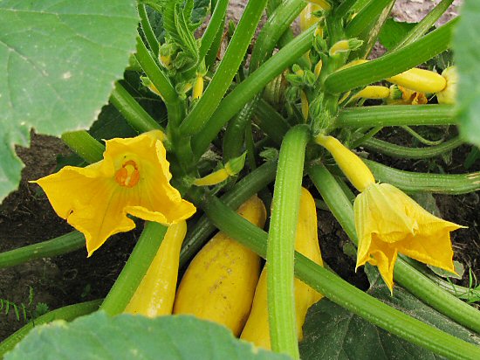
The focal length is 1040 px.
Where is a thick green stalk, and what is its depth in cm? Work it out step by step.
Pixel: (393, 61)
Opposite edges: (326, 89), (456, 23)
Size in pixels = √((456 − 326)² + (89 − 23)²) = 146 px
True size ≈ 15.2 cm
Distance from the camera = focal length × true size ÷ size in pixels = 1040 × 15.2 ÷ 146 = 108.3 cm
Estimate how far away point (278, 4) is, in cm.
135.8
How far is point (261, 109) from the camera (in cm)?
136.0
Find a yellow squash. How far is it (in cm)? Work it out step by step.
Pixel: (301, 289)
Opposite edges: (259, 345), (313, 200)
Size in pixels = √((313 − 259)² + (345 − 200)²) = 155 px
True size ≈ 18.9 cm
Distance from the camera = focal length × true size ÷ size in pixels = 1040 × 18.9 ÷ 155 = 126.8 cm
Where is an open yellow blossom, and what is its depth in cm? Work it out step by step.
Pixel: (118, 190)
Opposite edges: (51, 205), (170, 177)
Size in pixels = √((170 − 51)² + (205 − 177)²) = 122 px
True size ≈ 13.0 cm
Distance from the camera = focal length × true size ÷ size in pixels = 1040 × 13.0 ÷ 122 = 110.8 cm
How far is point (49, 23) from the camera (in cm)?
94.4
